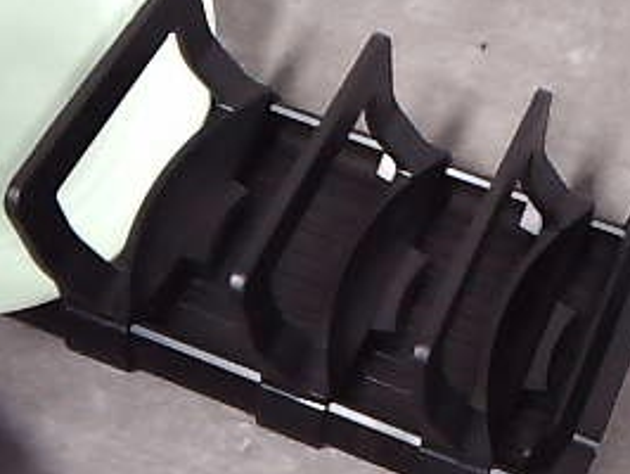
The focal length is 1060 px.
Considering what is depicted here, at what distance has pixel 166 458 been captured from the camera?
350mm

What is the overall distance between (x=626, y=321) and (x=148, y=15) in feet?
0.594

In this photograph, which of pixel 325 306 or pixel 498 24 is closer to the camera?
pixel 325 306

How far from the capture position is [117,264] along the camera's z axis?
363 mm

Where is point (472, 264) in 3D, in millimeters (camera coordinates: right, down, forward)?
(45, 8, 303)

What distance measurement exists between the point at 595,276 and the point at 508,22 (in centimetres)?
13.4

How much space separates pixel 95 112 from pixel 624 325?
17.4 cm

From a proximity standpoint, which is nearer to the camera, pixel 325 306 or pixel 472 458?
pixel 472 458

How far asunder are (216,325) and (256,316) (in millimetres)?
58

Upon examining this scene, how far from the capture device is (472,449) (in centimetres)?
32.1

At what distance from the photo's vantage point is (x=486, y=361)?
1.090 ft

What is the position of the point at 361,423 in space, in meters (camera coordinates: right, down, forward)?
(0.014, 0.059, 0.334)

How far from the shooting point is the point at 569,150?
16.22 inches

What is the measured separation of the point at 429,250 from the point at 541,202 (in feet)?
0.145

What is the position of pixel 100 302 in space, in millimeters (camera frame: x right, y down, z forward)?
(-69, 21, 355)

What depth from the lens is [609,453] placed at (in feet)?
1.124

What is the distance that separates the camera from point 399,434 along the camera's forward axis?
0.329m

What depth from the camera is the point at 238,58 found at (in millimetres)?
445

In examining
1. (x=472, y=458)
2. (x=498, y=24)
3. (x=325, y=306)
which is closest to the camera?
(x=472, y=458)

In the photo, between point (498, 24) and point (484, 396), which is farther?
point (498, 24)

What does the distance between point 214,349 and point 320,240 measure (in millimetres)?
58

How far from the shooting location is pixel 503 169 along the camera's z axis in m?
0.324

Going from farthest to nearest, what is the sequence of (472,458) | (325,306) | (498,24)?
(498,24)
(325,306)
(472,458)
